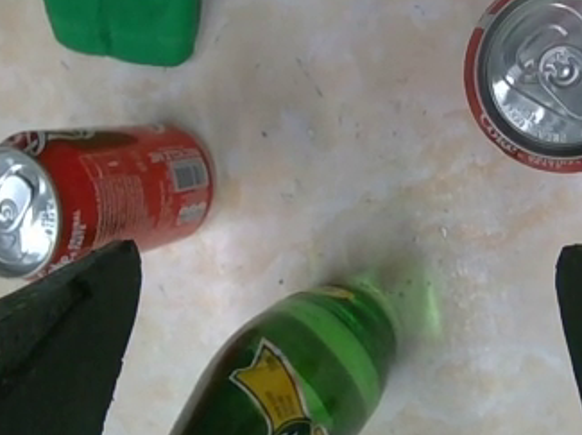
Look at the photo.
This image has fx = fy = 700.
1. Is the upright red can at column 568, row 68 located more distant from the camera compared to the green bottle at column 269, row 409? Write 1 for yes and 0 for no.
0
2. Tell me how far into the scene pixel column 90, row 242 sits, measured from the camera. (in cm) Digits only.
30.0
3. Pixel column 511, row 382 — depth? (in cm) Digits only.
33.9
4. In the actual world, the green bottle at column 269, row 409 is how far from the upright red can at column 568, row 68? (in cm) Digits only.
15.3
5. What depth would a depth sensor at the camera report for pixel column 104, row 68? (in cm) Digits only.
40.5
